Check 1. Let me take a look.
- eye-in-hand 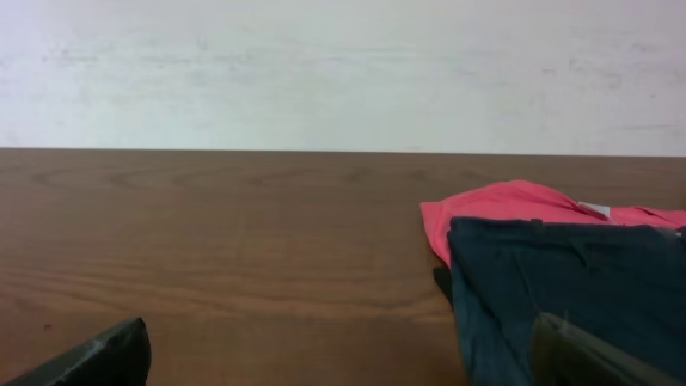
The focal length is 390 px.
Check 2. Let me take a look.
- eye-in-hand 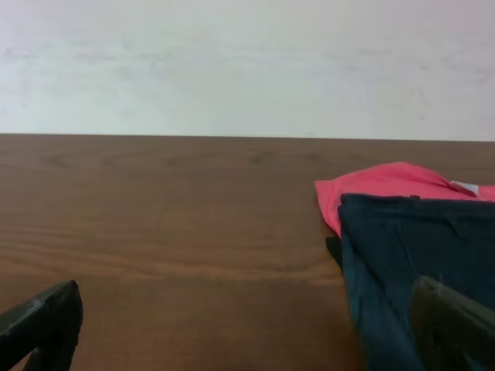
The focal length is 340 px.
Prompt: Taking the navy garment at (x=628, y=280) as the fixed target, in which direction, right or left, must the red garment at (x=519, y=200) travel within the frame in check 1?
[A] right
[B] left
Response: [A] right

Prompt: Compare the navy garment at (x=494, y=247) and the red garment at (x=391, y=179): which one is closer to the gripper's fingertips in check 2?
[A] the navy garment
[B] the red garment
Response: [A] the navy garment

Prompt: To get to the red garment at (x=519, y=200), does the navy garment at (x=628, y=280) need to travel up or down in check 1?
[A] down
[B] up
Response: [B] up

